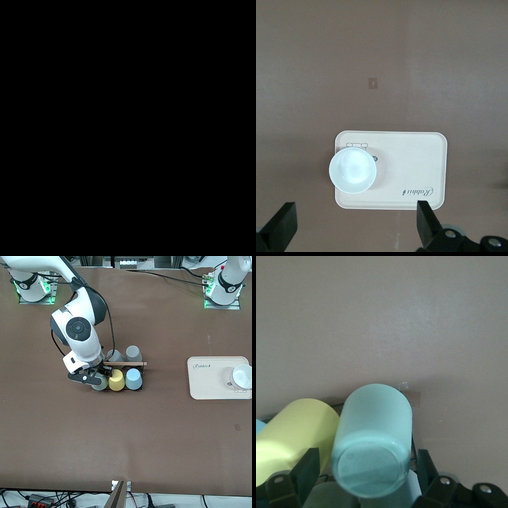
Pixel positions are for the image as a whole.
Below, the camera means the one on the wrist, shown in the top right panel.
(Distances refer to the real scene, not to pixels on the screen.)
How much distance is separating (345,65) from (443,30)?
0.916 ft

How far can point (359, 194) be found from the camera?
56.8 cm

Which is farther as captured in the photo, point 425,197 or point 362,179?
point 425,197

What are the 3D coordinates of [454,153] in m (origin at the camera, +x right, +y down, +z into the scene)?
(0.201, 0.077, 0.576)

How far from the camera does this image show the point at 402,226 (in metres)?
0.582

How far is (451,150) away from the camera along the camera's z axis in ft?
1.886

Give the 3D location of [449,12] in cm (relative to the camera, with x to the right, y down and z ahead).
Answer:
(17.8, -30.1, 54.8)

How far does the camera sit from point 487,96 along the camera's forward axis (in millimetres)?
570

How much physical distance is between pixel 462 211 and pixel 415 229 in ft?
0.469

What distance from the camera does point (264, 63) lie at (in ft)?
1.739

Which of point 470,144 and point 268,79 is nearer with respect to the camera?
point 268,79

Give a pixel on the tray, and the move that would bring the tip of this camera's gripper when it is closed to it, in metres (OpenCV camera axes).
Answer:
(416, 157), offset (0.114, 0.022, 0.406)

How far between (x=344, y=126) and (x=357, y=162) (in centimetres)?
10.5

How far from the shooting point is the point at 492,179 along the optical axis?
1.926 ft

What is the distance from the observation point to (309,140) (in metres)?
0.551

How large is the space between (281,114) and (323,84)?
0.470 feet

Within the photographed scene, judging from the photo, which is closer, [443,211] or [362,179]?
[362,179]

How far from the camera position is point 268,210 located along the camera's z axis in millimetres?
558
